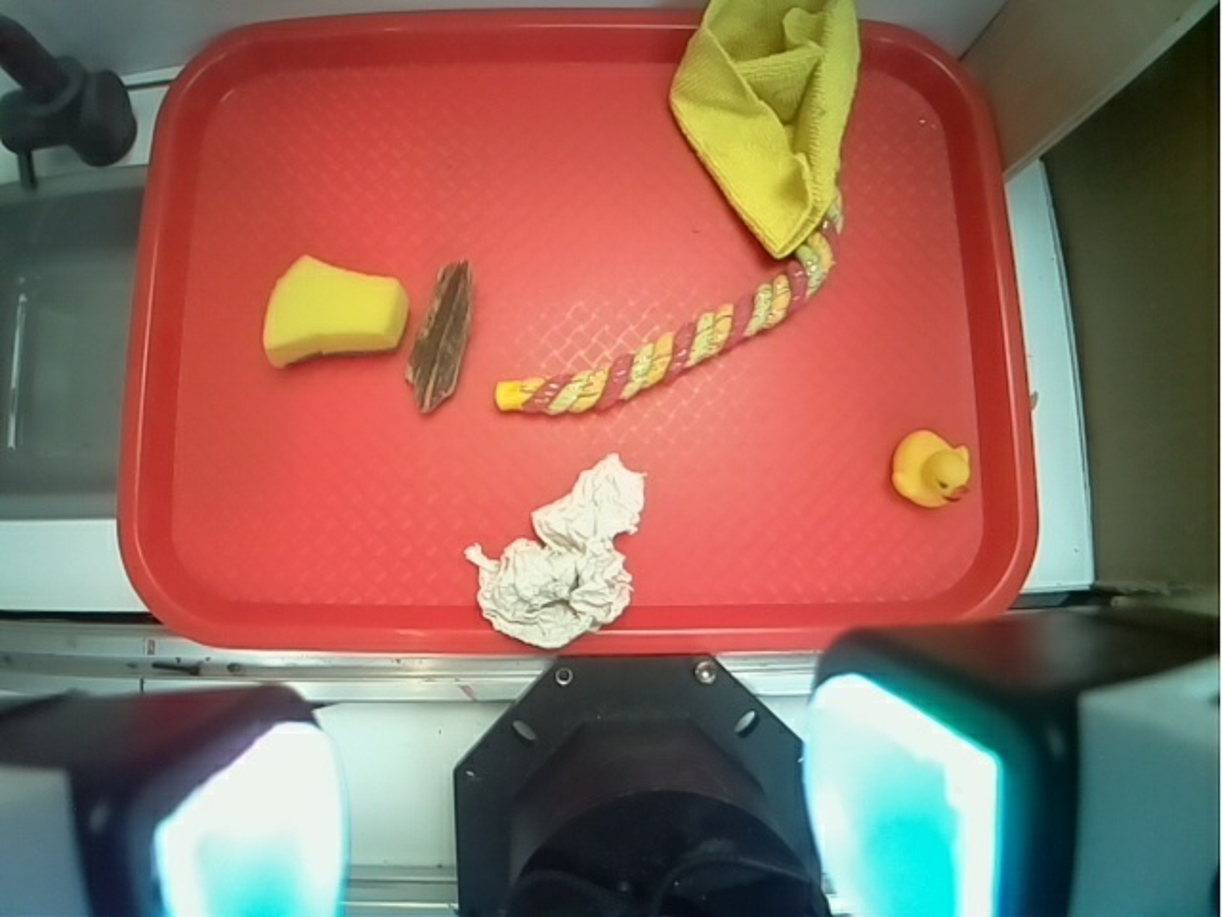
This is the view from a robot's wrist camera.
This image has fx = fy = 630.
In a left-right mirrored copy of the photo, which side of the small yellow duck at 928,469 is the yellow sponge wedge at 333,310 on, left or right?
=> right
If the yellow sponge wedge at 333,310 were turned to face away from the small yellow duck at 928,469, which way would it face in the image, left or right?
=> left
